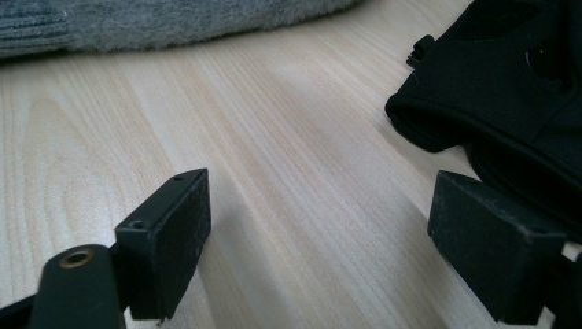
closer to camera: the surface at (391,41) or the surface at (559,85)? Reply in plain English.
The nearer one is the surface at (559,85).
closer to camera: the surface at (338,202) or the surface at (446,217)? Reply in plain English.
The nearer one is the surface at (446,217).
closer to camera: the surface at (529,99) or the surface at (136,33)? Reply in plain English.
The nearer one is the surface at (529,99).
